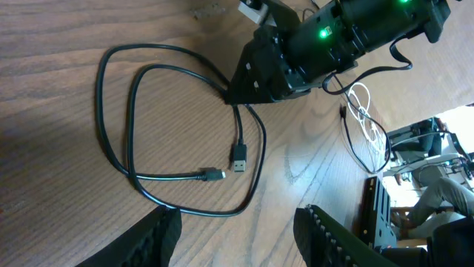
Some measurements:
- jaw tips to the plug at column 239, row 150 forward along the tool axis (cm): 17
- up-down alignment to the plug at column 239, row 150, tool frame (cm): down by 7
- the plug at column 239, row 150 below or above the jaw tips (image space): above
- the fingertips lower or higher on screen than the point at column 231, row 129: lower
